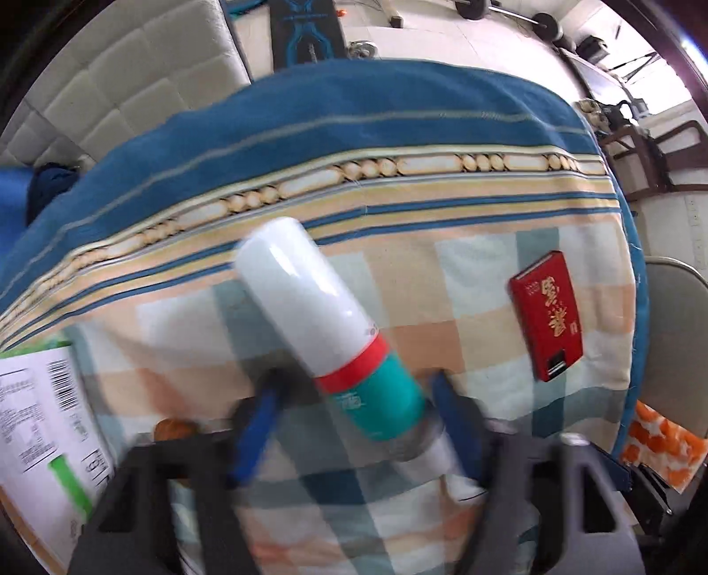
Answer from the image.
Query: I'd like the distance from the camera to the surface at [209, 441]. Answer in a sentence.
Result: Measured from the camera, the surface at [209, 441] is 70 mm away.
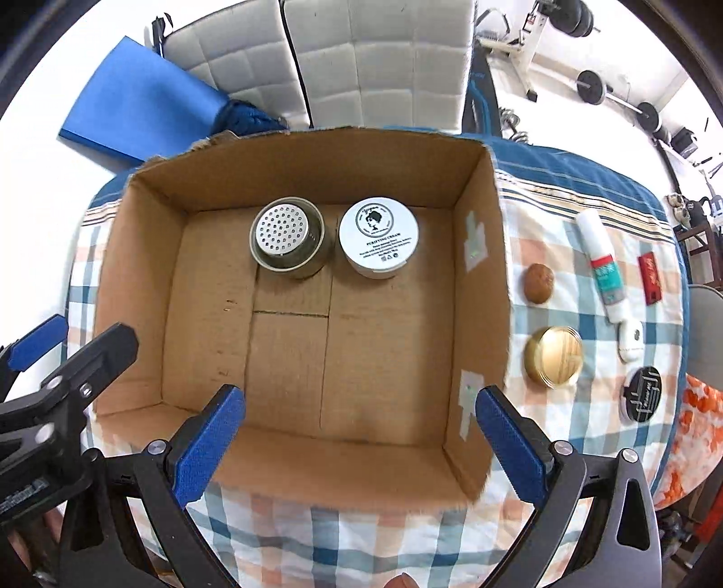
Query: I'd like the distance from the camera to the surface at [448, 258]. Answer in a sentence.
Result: Measured from the camera, the surface at [448, 258] is 257 mm away.
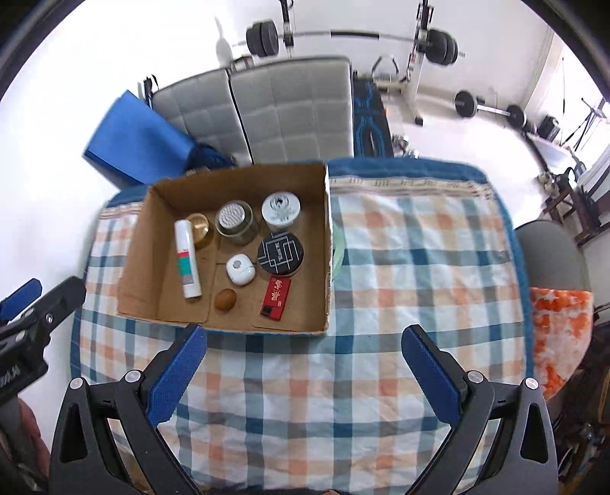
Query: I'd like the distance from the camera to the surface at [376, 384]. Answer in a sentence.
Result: Measured from the camera, the surface at [376, 384] is 313 mm away.
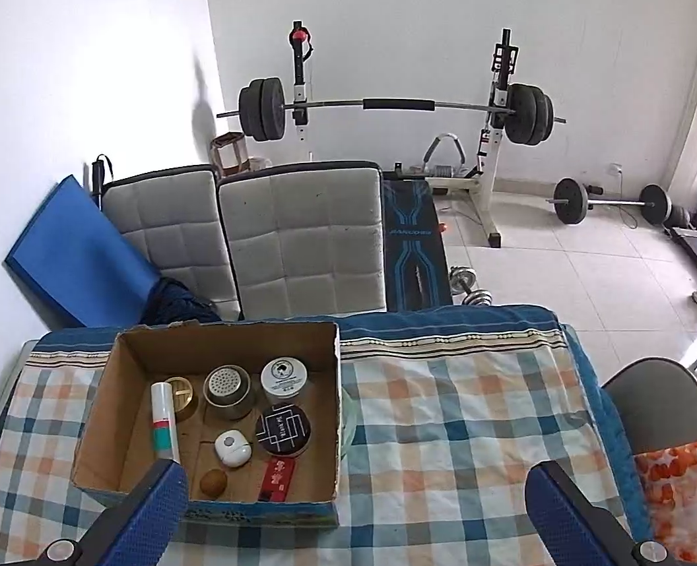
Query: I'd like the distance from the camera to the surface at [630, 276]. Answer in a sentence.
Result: Measured from the camera, the surface at [630, 276] is 1870 mm away.
